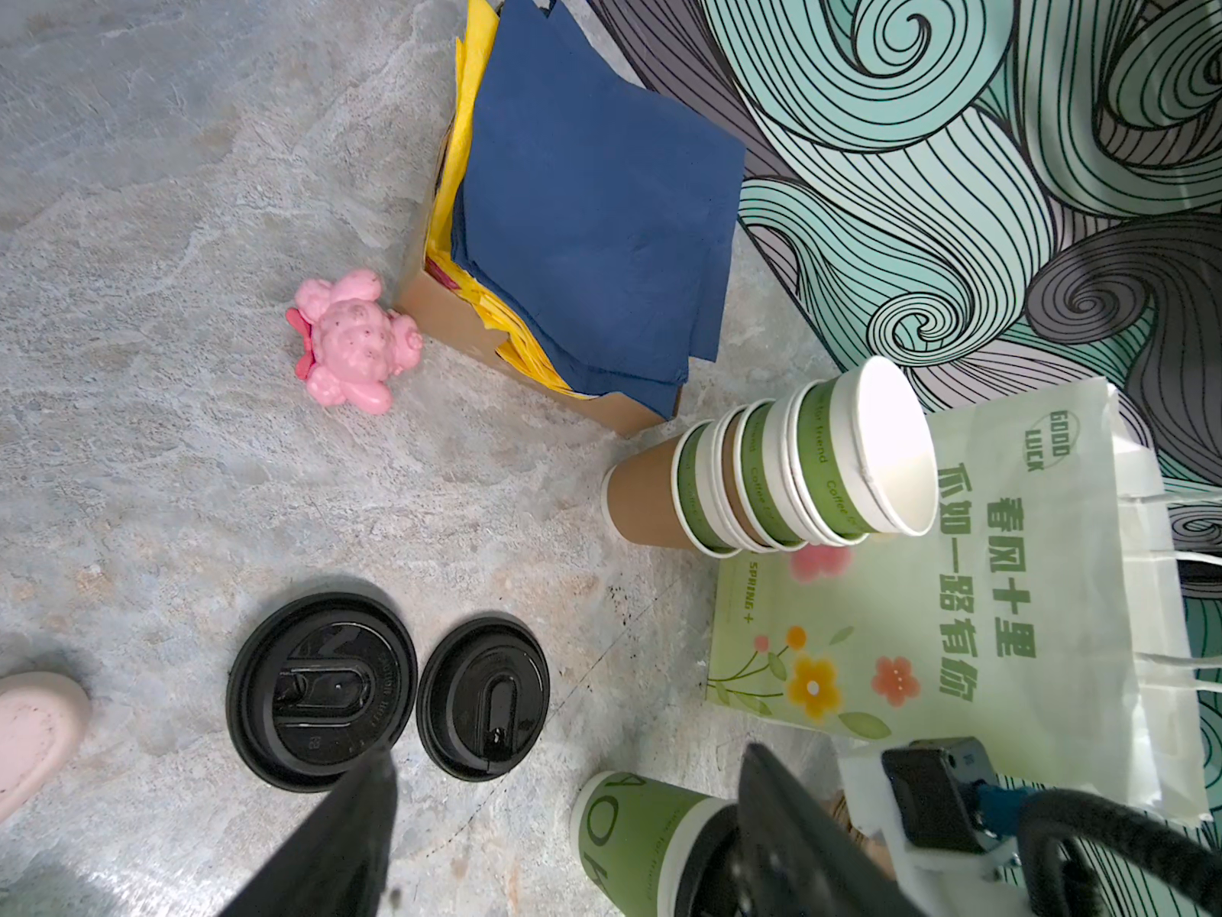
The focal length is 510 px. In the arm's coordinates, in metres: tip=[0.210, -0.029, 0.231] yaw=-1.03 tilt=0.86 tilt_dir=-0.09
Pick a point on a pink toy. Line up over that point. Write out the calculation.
Pink toy: pixel (354, 350)
Where the gripper would land: (334, 651)
Error right in the image ≈ -0.003 m
Error up in the image ≈ 0.144 m
Image right, in the arm's axes = (cos(yaw), sin(yaw)) = (cos(-1.03), sin(-1.03)) = (0.515, -0.857)
Image up, in the arm's axes = (-sin(yaw), cos(yaw)) = (0.857, 0.515)
Move = error right × image right + error up × image up = -0.003 × (0.515, -0.857) + 0.144 × (0.857, 0.515) = (0.122, 0.077) m
Goal = tip + move = (0.210, -0.029) + (0.122, 0.077) = (0.332, 0.048) m
Distance to move = √(0.122² + 0.077²) = 0.144 m
Lined up to begin with (within 0.02 m)? 0.144 ≥ 0.02, so no
